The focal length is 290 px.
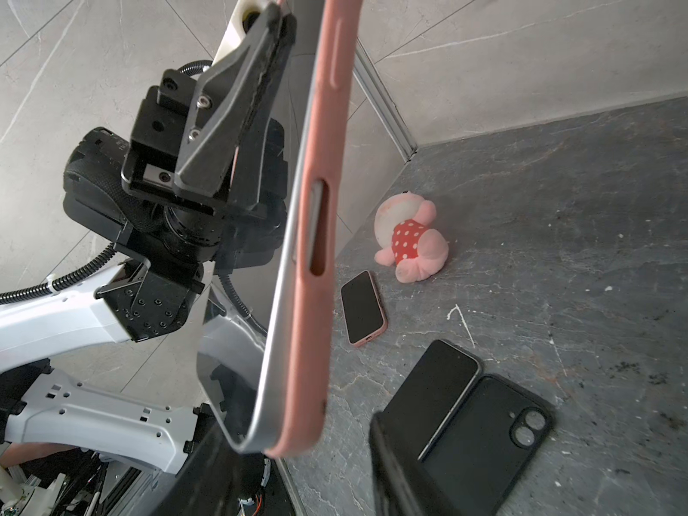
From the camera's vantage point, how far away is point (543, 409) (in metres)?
0.301

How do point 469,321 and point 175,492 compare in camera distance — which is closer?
point 175,492

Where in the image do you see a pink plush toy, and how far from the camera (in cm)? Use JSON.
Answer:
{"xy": [410, 241], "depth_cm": 48.2}

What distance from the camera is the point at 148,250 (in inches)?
8.27

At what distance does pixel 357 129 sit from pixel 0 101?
0.712 metres

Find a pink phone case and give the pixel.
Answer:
[317, 223]

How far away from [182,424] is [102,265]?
22.8 cm

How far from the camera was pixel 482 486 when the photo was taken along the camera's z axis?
29.2 cm

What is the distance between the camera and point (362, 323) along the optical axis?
20.02 inches

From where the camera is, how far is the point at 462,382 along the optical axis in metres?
0.359

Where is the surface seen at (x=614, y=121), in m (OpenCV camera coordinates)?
(0.389, -0.186, 0.477)

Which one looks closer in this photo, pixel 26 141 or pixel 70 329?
pixel 70 329

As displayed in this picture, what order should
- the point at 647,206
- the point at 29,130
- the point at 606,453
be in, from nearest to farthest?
1. the point at 606,453
2. the point at 647,206
3. the point at 29,130

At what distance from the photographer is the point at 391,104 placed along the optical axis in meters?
0.785

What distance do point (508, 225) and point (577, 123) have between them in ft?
0.677

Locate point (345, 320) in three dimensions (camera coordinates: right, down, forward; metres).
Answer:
(0.000, 0.107, 0.539)

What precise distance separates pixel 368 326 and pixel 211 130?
0.421 m

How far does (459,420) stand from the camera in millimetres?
340

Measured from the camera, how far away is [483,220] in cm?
50.6
